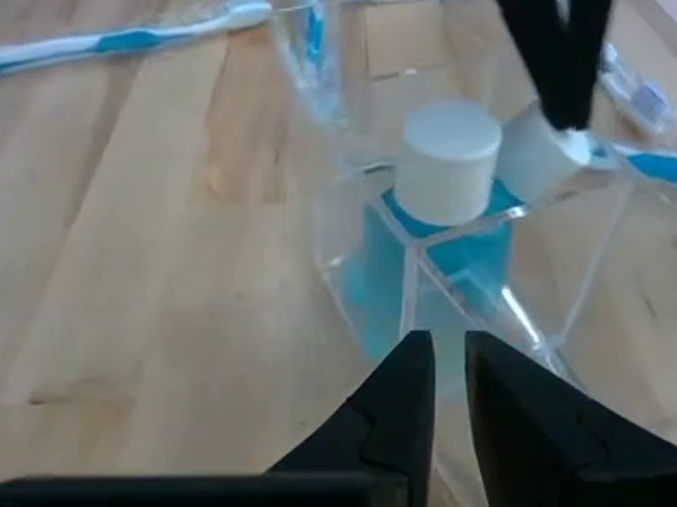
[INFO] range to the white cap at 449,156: 5 inches
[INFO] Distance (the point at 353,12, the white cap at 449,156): 12 inches
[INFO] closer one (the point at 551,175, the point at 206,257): The point at 551,175
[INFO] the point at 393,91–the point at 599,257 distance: 6 inches
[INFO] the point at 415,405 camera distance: 3 inches
